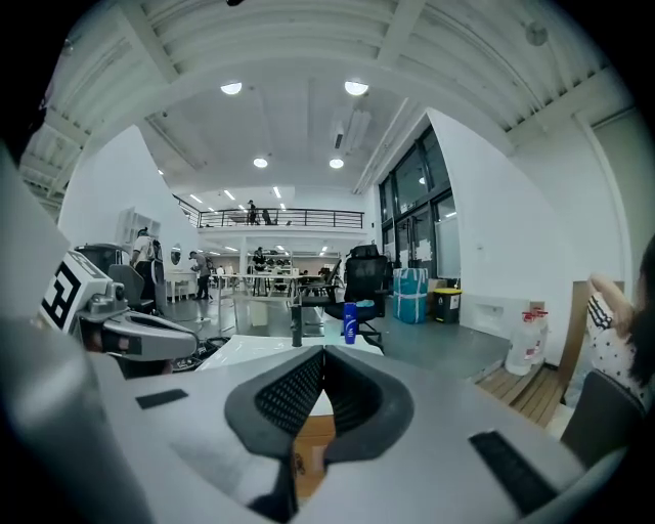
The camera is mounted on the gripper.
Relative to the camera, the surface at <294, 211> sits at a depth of 237 in.
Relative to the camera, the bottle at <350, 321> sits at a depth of 24 in.
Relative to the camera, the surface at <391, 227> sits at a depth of 195 in.
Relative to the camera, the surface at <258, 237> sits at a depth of 218 in.
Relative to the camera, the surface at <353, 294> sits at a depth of 69 in.
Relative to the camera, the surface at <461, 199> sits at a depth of 79 in.
